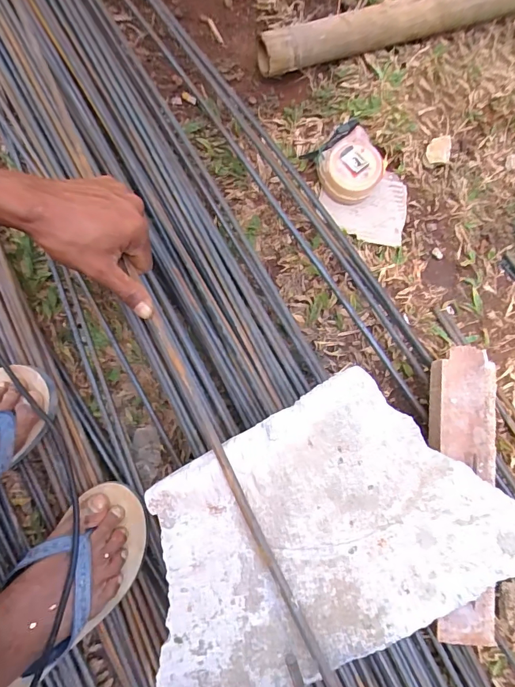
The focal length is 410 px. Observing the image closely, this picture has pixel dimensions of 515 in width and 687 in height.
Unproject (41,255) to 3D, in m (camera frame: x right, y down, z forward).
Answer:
(-0.302, -0.124, 0.573)

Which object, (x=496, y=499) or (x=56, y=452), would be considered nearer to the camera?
(x=496, y=499)

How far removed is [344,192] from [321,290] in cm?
12.9

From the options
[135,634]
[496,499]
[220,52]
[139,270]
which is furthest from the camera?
[220,52]

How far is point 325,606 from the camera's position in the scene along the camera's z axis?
1.061ft

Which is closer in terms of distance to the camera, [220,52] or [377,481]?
[377,481]

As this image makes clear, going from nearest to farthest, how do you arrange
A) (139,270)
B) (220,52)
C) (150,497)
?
(150,497)
(139,270)
(220,52)

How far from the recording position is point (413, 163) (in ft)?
1.86

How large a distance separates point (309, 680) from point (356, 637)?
0.05 meters

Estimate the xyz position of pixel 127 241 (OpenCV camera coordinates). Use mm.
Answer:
(-114, -89, 358)

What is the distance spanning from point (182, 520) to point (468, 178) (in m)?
0.57

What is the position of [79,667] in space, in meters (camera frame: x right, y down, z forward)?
(-0.202, 0.368, 0.465)

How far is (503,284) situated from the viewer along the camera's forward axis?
21.22 inches

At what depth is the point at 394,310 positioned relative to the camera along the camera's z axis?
0.48m

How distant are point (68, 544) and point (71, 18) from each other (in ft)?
2.25

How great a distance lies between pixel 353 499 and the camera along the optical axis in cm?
33.0

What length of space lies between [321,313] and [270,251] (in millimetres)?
112

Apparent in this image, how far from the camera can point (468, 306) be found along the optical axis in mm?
535

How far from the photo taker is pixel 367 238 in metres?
0.55

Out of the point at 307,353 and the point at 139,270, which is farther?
the point at 307,353

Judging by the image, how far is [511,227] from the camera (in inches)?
21.78

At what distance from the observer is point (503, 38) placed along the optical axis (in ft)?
2.11

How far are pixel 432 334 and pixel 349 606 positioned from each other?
1.076 feet
